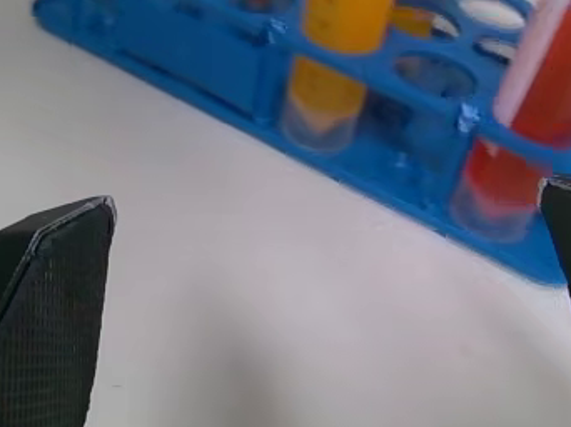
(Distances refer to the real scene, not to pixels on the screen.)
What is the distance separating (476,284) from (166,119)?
0.413 feet

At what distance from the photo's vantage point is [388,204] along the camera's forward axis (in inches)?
9.13

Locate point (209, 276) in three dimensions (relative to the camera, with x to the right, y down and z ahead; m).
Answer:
(-0.023, 0.019, 0.196)

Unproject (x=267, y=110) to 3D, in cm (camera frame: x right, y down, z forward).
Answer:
(-0.7, -3.8, 24.5)

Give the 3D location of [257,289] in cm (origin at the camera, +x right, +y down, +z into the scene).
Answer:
(-0.8, 2.2, 19.6)

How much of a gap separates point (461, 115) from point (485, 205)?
3.2cm

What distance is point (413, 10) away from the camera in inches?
10.15

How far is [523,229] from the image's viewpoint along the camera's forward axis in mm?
223

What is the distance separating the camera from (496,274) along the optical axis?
22.3 cm

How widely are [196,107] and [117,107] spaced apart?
0.03m

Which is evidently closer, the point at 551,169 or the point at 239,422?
the point at 239,422

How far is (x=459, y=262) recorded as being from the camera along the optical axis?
8.79 inches

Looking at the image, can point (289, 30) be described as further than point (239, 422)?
Yes

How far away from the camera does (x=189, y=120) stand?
0.814ft

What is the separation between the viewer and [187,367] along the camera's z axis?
172 mm

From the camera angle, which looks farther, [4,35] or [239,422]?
[4,35]

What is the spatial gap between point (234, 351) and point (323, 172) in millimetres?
85

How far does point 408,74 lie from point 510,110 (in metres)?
0.04

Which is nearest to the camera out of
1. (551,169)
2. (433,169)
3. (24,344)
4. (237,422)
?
(24,344)

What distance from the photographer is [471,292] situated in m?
0.21

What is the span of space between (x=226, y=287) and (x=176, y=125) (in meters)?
0.08

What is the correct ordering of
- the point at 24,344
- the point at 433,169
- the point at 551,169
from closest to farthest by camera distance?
the point at 24,344, the point at 551,169, the point at 433,169

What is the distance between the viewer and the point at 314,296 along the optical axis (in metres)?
0.20
